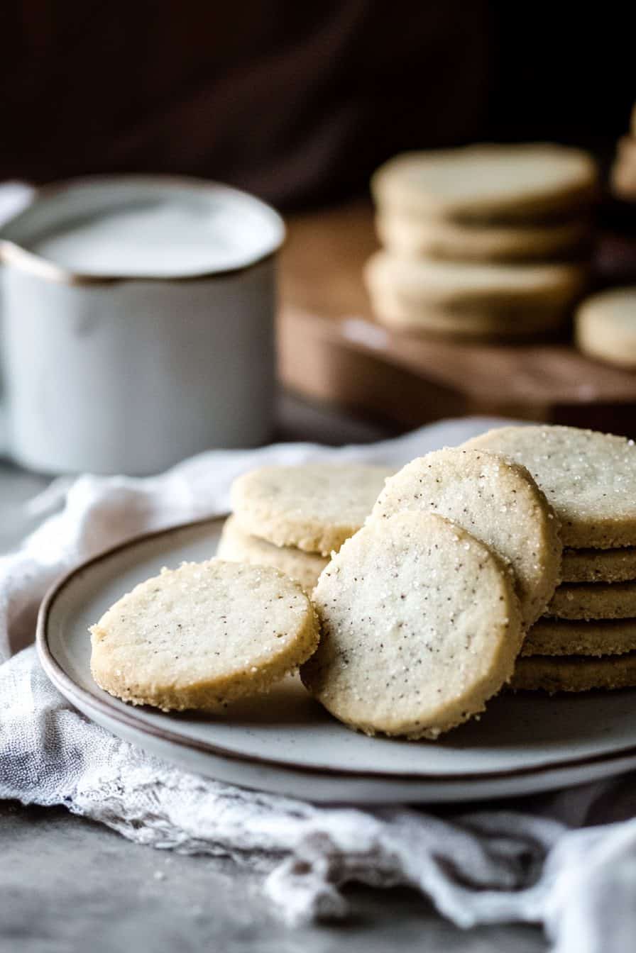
[request] The round cookie at column 203, row 636, length end to end? Measure in meters. A rough figure will do. Just the number.
[reply] 0.06
